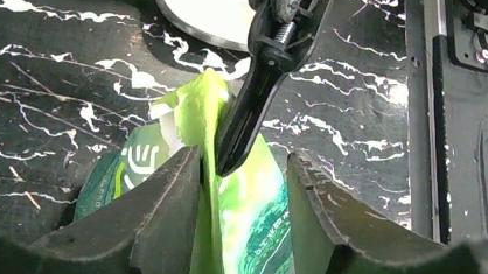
Operator: Which way, and how far, should the hand shift sideways to be centered on the black clip (mm)? Leave out the unit. Count left as positive.
Robot: -13
Operator: The black clip: still ahead of the fingertips after they advance 47 millimeters in the direction they face? Yes or no?
Robot: no
